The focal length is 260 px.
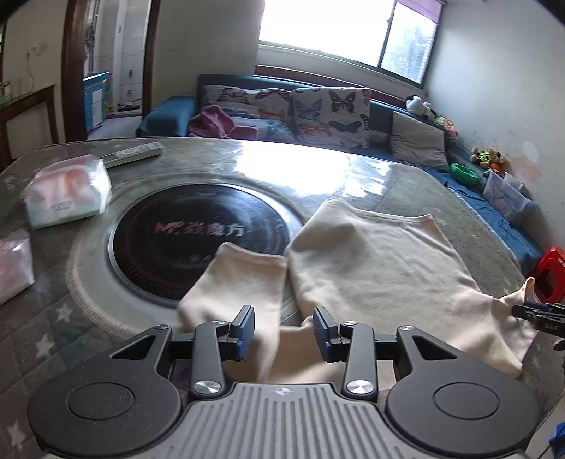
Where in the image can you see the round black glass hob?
(198,233)

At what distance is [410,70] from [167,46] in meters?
2.56

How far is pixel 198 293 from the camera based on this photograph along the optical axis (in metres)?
0.23

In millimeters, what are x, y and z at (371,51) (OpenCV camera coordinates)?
(947, -2121, 2098)

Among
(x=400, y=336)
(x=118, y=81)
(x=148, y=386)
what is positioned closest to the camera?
(x=148, y=386)

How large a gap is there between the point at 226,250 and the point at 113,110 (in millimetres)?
4095

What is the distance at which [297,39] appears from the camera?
197.0cm

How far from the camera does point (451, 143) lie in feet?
6.48

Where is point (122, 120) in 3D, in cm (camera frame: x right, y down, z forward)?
(-203.8, -161.9, 256.1)

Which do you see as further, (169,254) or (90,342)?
(169,254)

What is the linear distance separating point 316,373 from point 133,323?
0.515 feet

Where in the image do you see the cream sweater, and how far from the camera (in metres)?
[374,261], 0.308 metres

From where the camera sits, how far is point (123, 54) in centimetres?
250.3

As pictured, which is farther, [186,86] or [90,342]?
[186,86]

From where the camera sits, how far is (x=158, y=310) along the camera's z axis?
212 millimetres

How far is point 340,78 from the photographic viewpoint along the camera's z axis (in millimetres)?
2187

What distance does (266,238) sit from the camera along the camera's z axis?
0.32m

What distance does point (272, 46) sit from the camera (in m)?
1.91

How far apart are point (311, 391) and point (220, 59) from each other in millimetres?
2032

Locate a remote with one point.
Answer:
[134,154]
